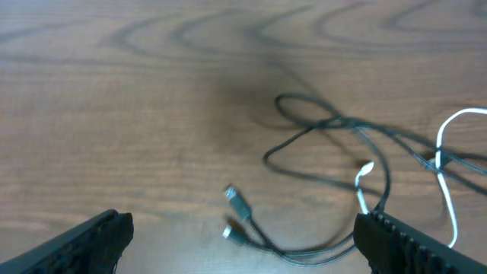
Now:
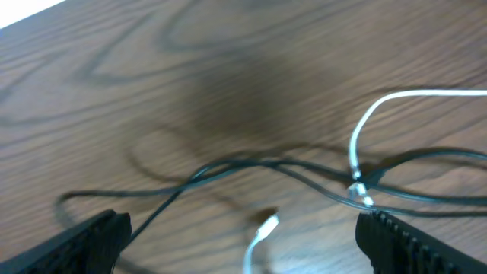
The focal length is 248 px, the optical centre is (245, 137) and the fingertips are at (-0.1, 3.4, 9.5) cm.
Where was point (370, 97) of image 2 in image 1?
[452, 110]
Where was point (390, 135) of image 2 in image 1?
[460, 139]
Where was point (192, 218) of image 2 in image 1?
[312, 149]
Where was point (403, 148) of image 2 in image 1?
[466, 150]
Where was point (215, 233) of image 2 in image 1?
[327, 163]
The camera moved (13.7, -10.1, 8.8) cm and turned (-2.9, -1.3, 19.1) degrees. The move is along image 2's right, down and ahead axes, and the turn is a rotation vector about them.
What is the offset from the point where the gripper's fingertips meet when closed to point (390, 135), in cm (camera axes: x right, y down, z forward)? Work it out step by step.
Match in image 1: (460, 139)
Lens distortion: small
With the camera's turn undone = (460, 139) rotated by (2.9, 1.3, -19.1) degrees = (458, 53)
Disparity in y = 53 − 135 = -82 px
Pixels from centre = 53 − 137 = -84 px
Depth = (focal length × move down − pixels from centre × move ahead) ÷ disparity = (248 × (-10.1) − (-84) × 8.8) ÷ (-82) = (-2504.8 − (-739.2)) ÷ (-82) = -1765.6 ÷ (-82) = 21.5 cm
Right of the camera = (x − centre x) × depth ÷ focal length = (390 − 245) × 21.5 ÷ 248 = 12.6 cm
Down from the camera = (y − centre y) × depth ÷ focal length = (135 − 137) × 21.5 ÷ 248 = -0.2 cm
From the fingertips = (right, down, depth) − fingertips = (12.6, -0.2, 21.5) − (-0.1, 3.4, 9.5) = (12.7, -3.6, 12.0) cm
Between the fingers? no
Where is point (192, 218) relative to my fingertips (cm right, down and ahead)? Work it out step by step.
Match in image 1: (312, 149)
Lens distortion: small
With the camera's turn undone = (312, 149) rotated by (2.9, 1.3, -19.1) degrees = (316, 113)
Disparity in x = 316 − 192 = 124 px
Pixels from centre = 316 − 245 = 71 px
Depth = (focal length × move right − pixels from centre × move ahead) ÷ disparity = (248 × 13.7 − 71 × 8.8) ÷ 124 = (3397.6 − 624.8) ÷ 124 = 2772.8 ÷ 124 = 22.4 cm
Right of the camera = (x − centre x) × depth ÷ focal length = (192 − 245) × 22.4 ÷ 248 = -4.8 cm
Down from the camera = (y − centre y) × depth ÷ focal length = (218 − 137) × 22.4 ÷ 248 = 7.3 cm
From the fingertips = (right, down, depth) − fingertips = (-4.8, 7.3, 22.4) − (-0.1, 3.4, 9.5) = (-4.7, 3.9, 12.9) cm
Between the fingers? no
